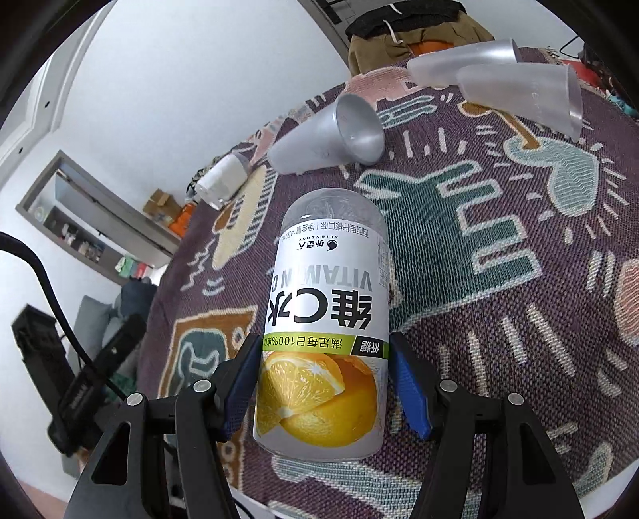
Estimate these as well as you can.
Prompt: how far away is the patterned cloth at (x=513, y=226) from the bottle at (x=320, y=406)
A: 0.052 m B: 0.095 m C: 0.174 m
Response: C

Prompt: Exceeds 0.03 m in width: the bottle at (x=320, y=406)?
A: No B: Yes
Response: B

